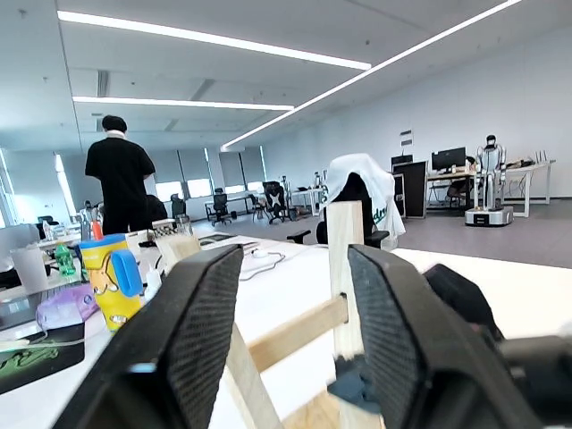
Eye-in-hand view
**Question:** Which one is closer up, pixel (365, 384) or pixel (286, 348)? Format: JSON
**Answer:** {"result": "pixel (365, 384)"}

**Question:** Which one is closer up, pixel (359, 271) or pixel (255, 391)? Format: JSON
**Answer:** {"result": "pixel (359, 271)"}

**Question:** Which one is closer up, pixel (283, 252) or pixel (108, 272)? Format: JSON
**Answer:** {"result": "pixel (108, 272)"}

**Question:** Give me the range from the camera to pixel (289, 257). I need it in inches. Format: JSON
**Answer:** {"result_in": 38.2}

